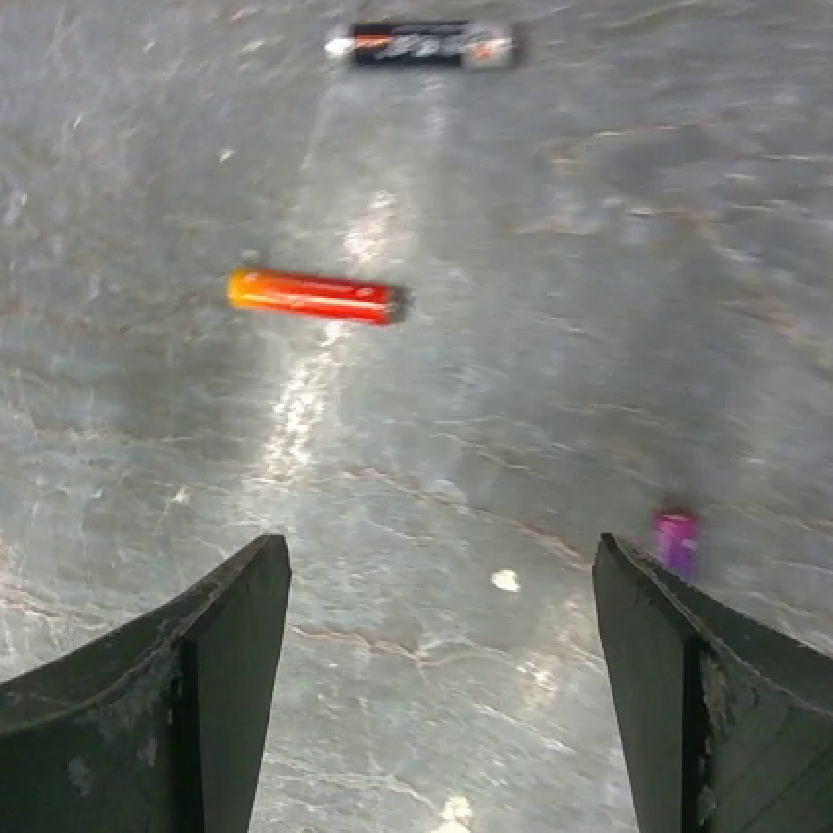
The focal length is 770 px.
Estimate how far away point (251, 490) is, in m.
0.220
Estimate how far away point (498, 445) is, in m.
0.203
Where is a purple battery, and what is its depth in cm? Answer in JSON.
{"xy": [675, 541], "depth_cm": 19.1}
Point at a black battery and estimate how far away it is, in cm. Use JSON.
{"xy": [418, 44], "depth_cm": 17.7}
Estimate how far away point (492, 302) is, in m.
0.195
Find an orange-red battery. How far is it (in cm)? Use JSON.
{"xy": [316, 296], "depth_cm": 19.5}
